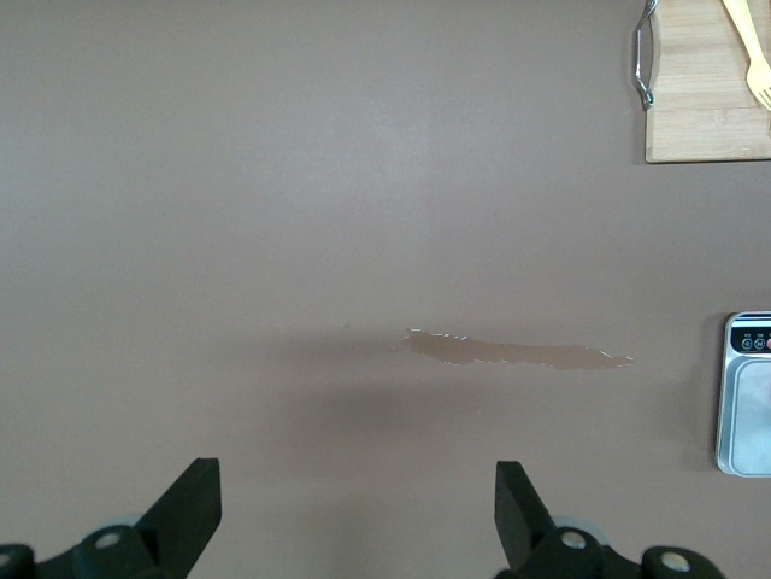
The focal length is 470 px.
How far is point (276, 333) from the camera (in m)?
0.575
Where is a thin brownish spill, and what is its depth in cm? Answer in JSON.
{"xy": [455, 350], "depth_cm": 57.4}
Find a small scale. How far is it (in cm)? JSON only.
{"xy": [745, 389], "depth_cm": 54.0}
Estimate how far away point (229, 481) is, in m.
0.602
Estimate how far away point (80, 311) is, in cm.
57.5
